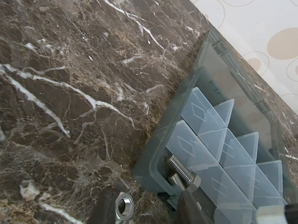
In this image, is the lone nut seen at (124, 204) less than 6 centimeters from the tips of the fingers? nope
